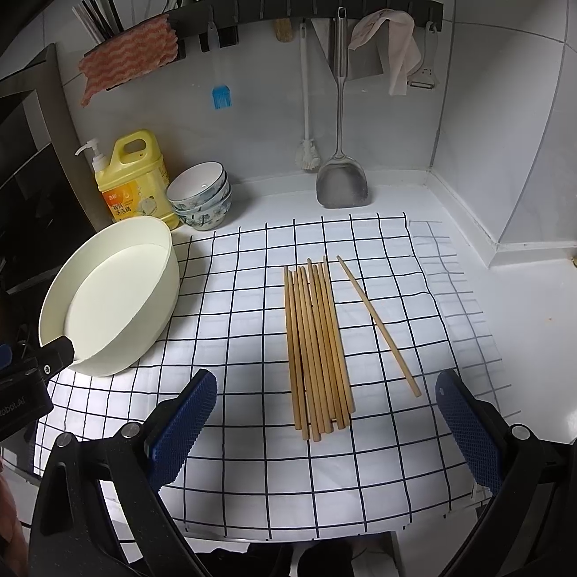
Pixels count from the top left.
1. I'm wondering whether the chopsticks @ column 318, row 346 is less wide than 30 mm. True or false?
False
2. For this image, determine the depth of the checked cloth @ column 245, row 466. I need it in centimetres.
24.2 cm
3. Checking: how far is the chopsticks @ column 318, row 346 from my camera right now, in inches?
13.0 in
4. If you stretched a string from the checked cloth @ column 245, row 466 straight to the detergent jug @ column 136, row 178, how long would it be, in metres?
0.477 m
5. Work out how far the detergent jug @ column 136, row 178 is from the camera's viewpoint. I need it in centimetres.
35.8 cm
